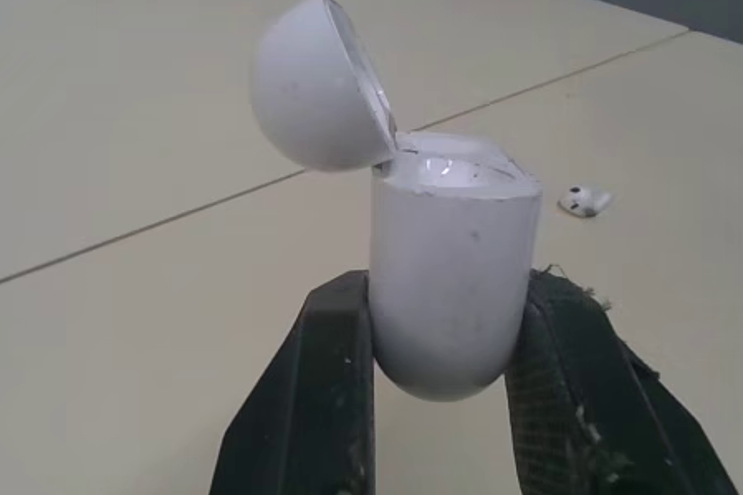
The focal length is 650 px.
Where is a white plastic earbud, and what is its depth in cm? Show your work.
Location: (584, 202)
Opposite edges: (564, 195), (605, 208)
Size in pixels = sqrt((605 - 564)^2 + (208 - 195)^2) = 43 px
Physical size ≈ 2.1 cm
Distance = focal length * physical size / size in pixels = 650 * 2.1 / 43 = 31.7 cm
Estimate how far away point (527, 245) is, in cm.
7.7
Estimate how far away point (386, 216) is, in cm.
7.6
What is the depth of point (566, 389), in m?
0.066
